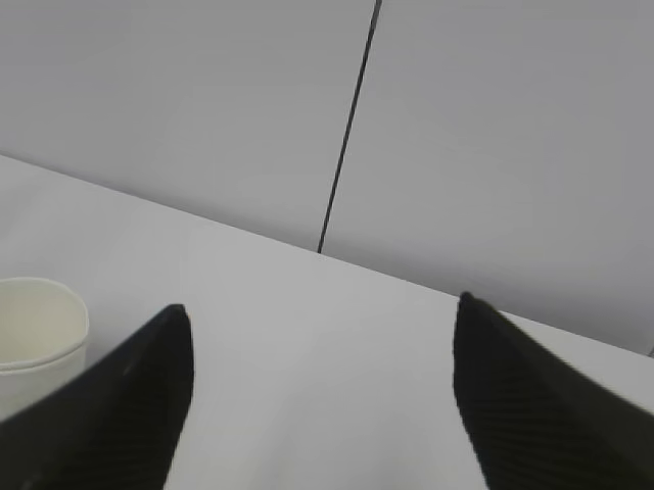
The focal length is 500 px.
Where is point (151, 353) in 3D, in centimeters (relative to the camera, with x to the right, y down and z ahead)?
(-3.3, 2.4, 9.3)

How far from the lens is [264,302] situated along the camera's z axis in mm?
468

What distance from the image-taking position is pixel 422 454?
1.199 feet

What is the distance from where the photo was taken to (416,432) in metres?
0.38

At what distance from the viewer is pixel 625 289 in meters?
0.54

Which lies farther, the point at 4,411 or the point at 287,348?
the point at 287,348

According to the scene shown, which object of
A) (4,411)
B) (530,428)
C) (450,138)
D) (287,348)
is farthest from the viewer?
(450,138)

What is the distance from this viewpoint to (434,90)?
1.514 feet

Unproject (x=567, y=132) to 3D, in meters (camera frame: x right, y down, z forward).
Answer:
(0.218, -0.086, 0.462)

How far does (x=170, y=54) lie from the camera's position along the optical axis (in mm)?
489

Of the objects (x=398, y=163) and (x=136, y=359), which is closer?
(x=136, y=359)

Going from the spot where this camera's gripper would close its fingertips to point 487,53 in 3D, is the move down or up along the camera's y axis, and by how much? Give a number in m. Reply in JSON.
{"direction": "up", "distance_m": 0.175}

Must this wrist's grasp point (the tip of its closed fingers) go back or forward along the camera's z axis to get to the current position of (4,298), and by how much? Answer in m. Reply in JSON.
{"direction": "forward", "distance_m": 0.189}

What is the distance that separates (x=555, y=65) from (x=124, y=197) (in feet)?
1.49

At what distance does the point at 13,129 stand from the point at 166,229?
0.21m

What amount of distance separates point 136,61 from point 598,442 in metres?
0.52

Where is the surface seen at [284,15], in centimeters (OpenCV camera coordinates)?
(-4.0, -18.8, 45.0)

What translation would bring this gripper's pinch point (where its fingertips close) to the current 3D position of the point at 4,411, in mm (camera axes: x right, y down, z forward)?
(-174, 75, 151)

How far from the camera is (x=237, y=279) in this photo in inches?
19.21

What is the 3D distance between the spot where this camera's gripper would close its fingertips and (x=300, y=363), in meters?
0.31

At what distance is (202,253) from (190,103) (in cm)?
15.3

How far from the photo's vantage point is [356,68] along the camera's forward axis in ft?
1.52

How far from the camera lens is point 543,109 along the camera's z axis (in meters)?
0.46

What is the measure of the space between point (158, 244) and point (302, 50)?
0.24 m

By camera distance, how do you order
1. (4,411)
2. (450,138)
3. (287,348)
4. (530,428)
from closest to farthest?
(530,428) < (4,411) < (287,348) < (450,138)

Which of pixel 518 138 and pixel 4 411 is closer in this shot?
pixel 4 411

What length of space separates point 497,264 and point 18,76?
546 millimetres
